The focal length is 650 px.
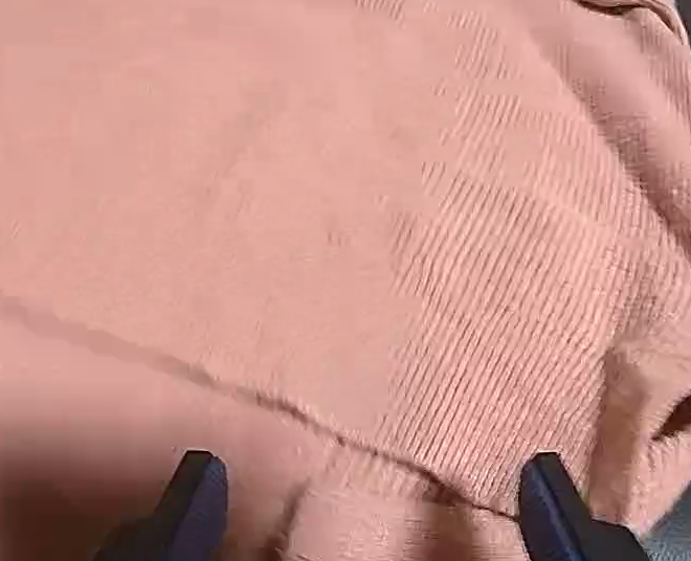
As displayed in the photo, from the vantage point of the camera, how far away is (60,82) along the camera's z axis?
0.701 feet

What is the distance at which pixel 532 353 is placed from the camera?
155 mm

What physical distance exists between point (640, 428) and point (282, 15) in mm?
201

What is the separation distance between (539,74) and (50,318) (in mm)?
189

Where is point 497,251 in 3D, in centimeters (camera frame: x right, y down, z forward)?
(4.2, -0.8, 17.3)

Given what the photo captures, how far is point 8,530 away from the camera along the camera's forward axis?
0.397 feet

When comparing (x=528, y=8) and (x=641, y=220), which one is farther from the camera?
(x=528, y=8)

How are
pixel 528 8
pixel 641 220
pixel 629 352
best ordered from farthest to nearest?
pixel 528 8 > pixel 641 220 > pixel 629 352

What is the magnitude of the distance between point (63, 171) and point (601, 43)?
21.2 cm

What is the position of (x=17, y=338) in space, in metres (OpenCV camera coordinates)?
(-0.084, 0.014, 0.149)

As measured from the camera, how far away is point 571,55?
0.772ft

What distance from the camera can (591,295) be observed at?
0.548ft

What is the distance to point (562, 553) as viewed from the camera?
0.271 ft

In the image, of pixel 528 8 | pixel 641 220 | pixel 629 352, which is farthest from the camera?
pixel 528 8

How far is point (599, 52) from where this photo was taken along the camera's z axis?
23.4cm

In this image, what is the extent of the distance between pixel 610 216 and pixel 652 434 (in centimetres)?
7.4

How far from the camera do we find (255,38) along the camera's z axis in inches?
9.18

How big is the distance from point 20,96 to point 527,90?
0.610 feet

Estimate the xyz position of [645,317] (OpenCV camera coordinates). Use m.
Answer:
(0.082, 0.010, 0.164)

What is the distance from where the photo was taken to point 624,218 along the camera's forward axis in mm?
186

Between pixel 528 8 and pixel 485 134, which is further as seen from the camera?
pixel 528 8

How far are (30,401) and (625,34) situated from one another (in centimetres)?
26.8
